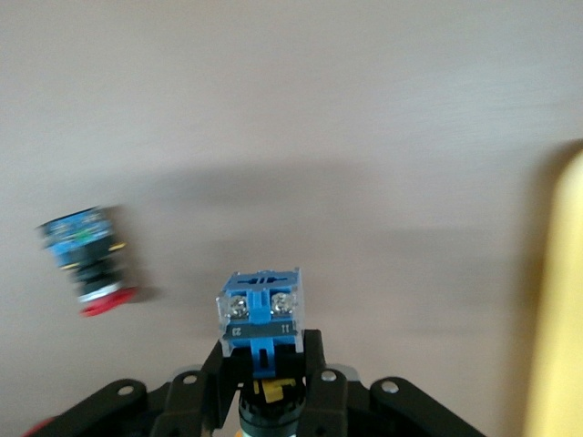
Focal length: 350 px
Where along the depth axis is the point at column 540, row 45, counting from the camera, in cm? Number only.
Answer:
21.4
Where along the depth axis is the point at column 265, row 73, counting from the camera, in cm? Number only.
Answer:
24.4
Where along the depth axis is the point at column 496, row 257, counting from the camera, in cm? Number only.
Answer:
23.9
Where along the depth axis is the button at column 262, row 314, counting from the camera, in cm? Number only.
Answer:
13.5
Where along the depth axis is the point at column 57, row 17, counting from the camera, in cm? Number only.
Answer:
26.0
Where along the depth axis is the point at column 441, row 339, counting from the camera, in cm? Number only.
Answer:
25.7
